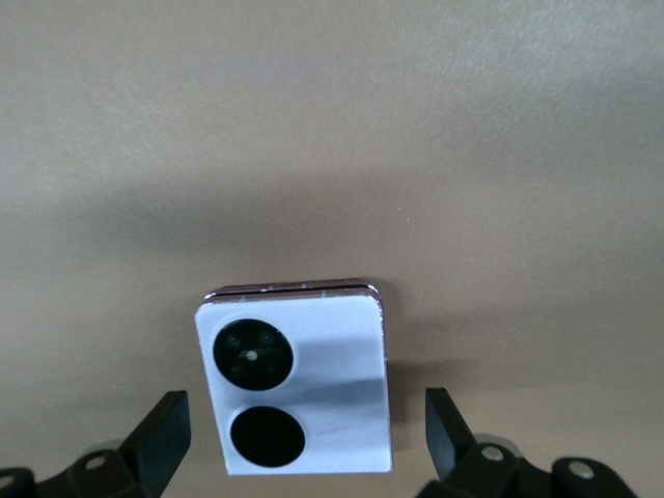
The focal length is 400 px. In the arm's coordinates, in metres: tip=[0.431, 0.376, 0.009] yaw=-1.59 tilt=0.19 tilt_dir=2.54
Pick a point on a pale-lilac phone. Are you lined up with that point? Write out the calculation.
Pale-lilac phone: pixel (296, 389)
Going straight down, the gripper lands at: (308, 396)
Offset right in the image ≈ -0.003 m
Offset up in the image ≈ 0.008 m
Image right, in the arm's axes = (cos(yaw), sin(yaw)) = (cos(-1.59), sin(-1.59)) = (-0.019, -1.000)
Image up, in the arm's axes = (-sin(yaw), cos(yaw)) = (1.000, -0.019)
Move = offset right * image right + offset up * image up = -0.003 * (-0.019, -1.000) + 0.008 * (1.000, -0.019) = (0.008, 0.003) m
Goal = tip + move = (0.431, 0.376) + (0.008, 0.003) = (0.439, 0.379) m
Length of the move = sqrt(0.008^2 + 0.003^2) = 0.009 m
Lined up (within 0.02 m)? 0.009 < 0.02, so yes
